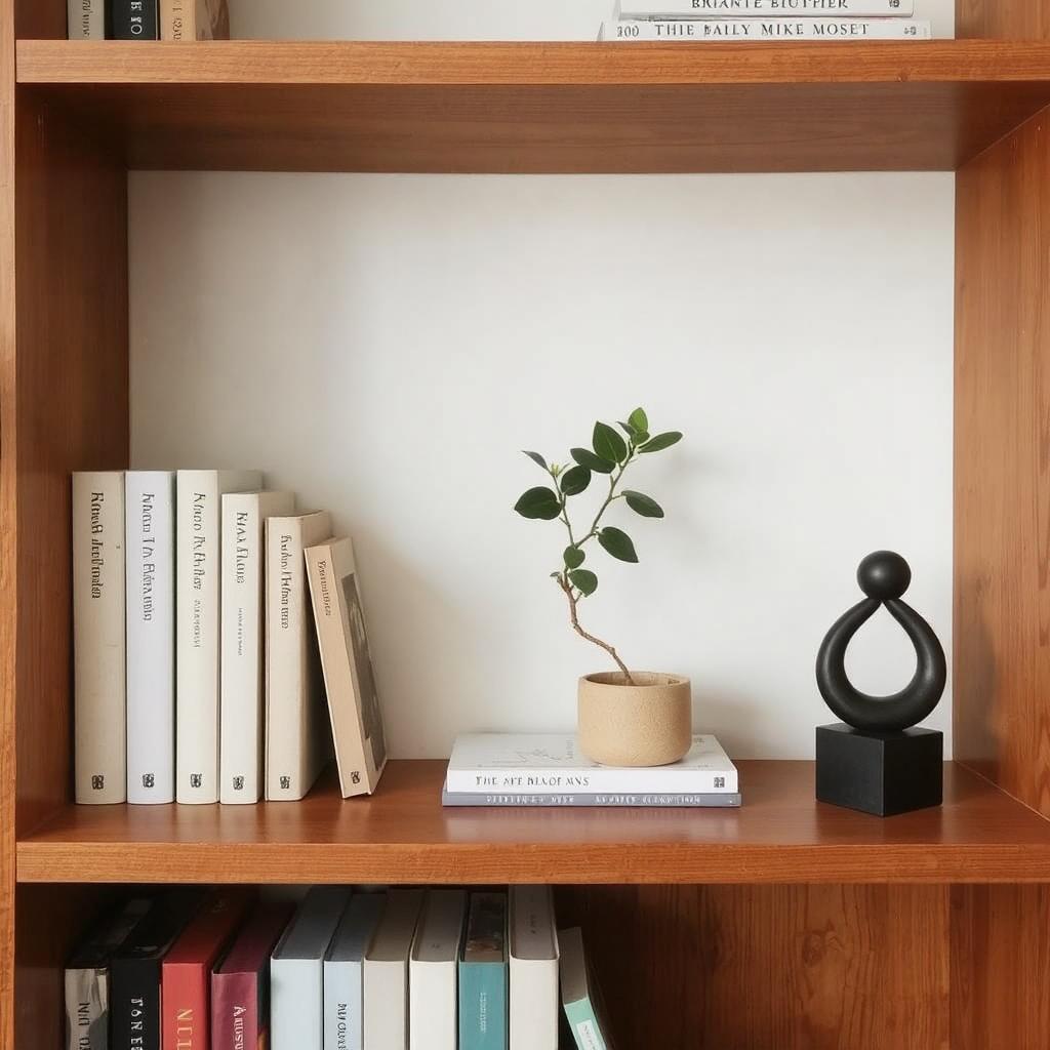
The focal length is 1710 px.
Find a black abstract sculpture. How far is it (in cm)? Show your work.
Position in the image: (880, 723)
Edge pixels: (878, 815), (884, 551)
Apparent size = √((884 − 878)² + (815 − 551)²) = 264 px
Physical size ≈ 18.5 cm
Depth = focal length × physical size / apparent size = 1710 × 18.5 / 264 = 119.8 cm
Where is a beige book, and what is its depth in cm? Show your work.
Position in the image: (347, 667)
Edge pixels: (328, 540), (365, 793)
Apparent size = √((365 − 328)² + (793 − 540)²) = 256 px
Physical size ≈ 18.1 cm
Depth = focal length × physical size / apparent size = 1710 × 18.1 / 256 = 120.9 cm
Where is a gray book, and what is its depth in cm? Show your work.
Position in the image: (593, 800)
Edge pixels: (441, 798), (739, 802)
Apparent size = √((739 − 441)² + (802 − 798)²) = 298 px
Physical size ≈ 20.9 cm
Depth = focal length × physical size / apparent size = 1710 × 20.9 / 298 = 119.9 cm
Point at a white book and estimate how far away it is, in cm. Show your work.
Position in the image: (99, 638)
Edge pixels: (96, 471), (99, 804)
Apparent size = √((99 − 96)² + (804 − 471)²) = 333 px
Physical size ≈ 23.2 cm
Depth = focal length × physical size / apparent size = 1710 × 23.2 / 333 = 119.1 cm
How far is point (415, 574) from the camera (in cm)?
135.1
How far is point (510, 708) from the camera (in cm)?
135.4
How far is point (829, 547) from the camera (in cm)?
134.7
